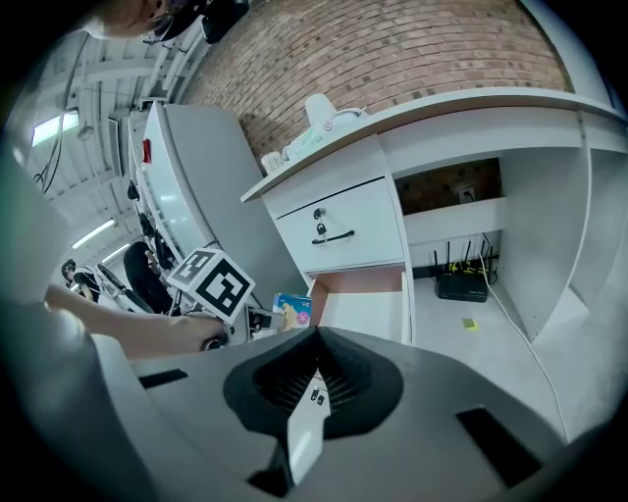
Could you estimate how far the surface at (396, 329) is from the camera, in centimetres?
34.7 centimetres.
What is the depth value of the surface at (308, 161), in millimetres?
270 millimetres.
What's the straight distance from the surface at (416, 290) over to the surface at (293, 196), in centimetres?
86.6 centimetres.
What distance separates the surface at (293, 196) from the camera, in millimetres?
362 millimetres.
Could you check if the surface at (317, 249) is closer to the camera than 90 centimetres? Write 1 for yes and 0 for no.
1
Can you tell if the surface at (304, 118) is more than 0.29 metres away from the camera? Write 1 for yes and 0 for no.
1
